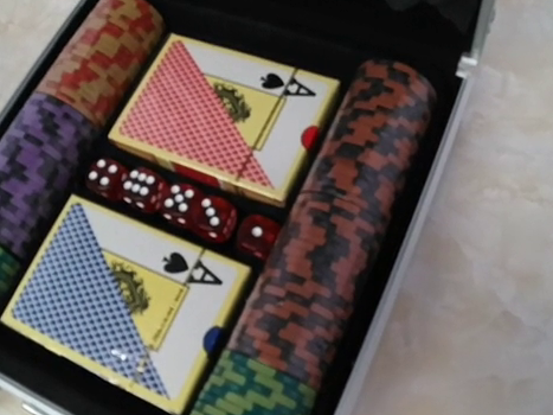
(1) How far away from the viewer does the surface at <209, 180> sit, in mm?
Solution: 268
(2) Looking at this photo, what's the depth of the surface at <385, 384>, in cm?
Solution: 24.1
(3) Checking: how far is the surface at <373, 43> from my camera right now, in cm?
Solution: 26.5
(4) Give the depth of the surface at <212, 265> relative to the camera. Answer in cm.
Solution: 24.4
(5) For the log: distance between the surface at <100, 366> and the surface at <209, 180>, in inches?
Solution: 3.7
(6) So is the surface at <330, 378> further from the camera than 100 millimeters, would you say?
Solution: Yes.
